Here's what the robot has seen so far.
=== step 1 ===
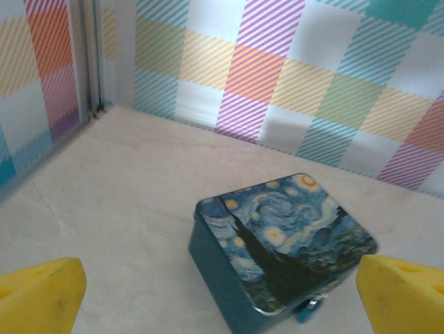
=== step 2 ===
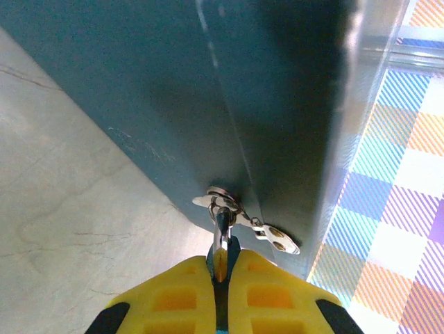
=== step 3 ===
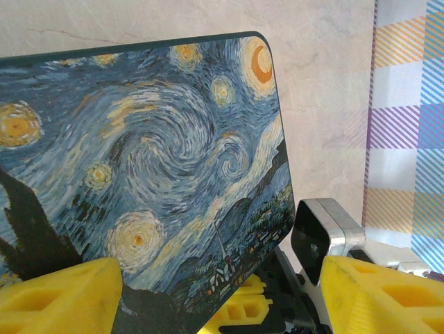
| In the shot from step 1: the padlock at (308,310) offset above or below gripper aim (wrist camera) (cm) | down by 18.0 |
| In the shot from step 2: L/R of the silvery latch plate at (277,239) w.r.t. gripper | right |
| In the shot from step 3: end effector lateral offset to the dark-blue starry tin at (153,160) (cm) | left by 2.5 |
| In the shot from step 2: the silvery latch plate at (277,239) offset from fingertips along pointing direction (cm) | 1.3 |
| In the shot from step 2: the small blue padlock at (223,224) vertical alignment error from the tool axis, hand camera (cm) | up by 1.6 |
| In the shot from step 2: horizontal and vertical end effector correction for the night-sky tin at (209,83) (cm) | left by 0.2 / up by 6.4 |
